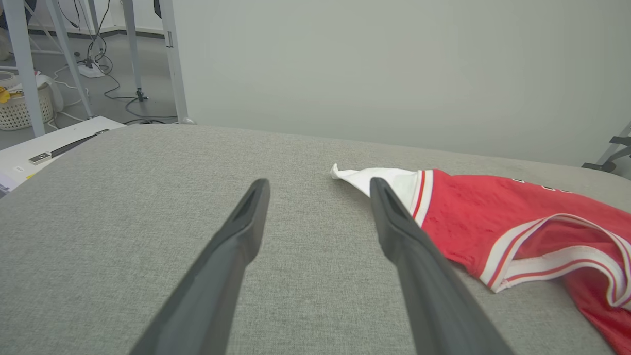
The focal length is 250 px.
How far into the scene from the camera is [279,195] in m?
0.268

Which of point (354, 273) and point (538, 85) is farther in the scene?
point (538, 85)

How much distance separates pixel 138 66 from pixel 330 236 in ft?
4.463

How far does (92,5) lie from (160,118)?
1.186m

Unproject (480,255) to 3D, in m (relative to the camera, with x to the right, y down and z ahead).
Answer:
(0.148, 0.070, 0.228)

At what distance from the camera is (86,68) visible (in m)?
1.275

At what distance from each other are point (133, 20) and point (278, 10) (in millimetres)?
958

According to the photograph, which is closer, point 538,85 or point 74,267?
point 74,267

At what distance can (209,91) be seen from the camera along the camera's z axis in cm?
57.6

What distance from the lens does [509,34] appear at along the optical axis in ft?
1.582

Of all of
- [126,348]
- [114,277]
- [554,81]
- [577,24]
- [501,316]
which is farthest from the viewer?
[554,81]

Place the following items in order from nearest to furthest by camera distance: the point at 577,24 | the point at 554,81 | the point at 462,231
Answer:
the point at 462,231 < the point at 577,24 < the point at 554,81

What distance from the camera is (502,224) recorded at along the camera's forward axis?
256 mm

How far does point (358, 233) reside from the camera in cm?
24.1

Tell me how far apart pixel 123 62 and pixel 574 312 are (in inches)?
83.28

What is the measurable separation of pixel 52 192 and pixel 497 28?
734 mm

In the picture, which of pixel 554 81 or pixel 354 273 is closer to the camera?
pixel 354 273

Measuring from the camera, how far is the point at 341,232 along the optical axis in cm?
23.9

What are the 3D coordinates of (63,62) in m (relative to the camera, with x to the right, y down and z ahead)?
(-1.504, -0.684, 1.365)

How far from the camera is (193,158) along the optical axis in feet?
0.996

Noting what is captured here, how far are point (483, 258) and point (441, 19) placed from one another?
460 mm

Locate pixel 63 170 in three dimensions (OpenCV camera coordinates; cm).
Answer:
(-28.4, -0.8, 26.4)

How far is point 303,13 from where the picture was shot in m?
0.474
